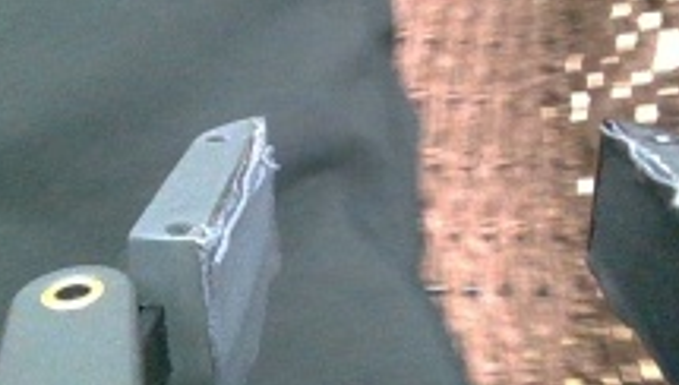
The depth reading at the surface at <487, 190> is ten inches.
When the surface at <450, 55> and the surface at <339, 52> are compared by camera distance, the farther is the surface at <450, 55>.
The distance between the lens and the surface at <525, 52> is ten inches.
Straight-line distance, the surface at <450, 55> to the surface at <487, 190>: two inches.
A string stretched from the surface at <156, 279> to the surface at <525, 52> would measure nine inches.
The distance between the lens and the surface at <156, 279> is three inches.
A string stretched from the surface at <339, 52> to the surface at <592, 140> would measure four inches.
